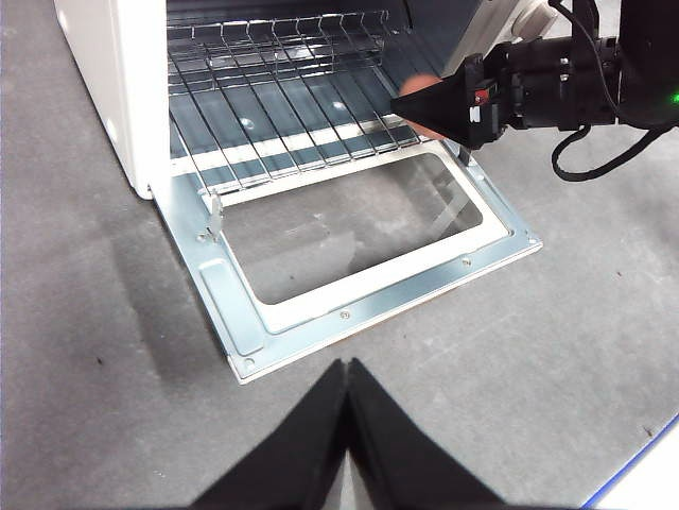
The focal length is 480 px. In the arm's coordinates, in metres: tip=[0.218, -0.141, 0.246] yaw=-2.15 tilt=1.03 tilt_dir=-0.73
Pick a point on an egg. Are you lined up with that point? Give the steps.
Egg: at (423, 86)
Where the gripper would land, going straight down: below the image
Gap right in the image ≈ 0.092 m
Gap up in the image ≈ 0.313 m
Image right, in the arm's axes = (cos(yaw), sin(yaw)) = (cos(-2.15), sin(-2.15)) = (-0.547, -0.837)
Image up, in the arm's axes = (-sin(yaw), cos(yaw)) = (0.837, -0.547)
Move = gap right * image right + gap up * image up = 0.092 * (-0.547, -0.837) + 0.313 * (0.837, -0.547) = (0.212, -0.248) m
New position = tip + move = (0.218, -0.141) + (0.212, -0.248) = (0.430, -0.389) m
Distance to move = sqrt(0.212^2 + (-0.248)^2) = 0.326 m
Lined up (within 0.02 m)? 0.326 >= 0.02, so no
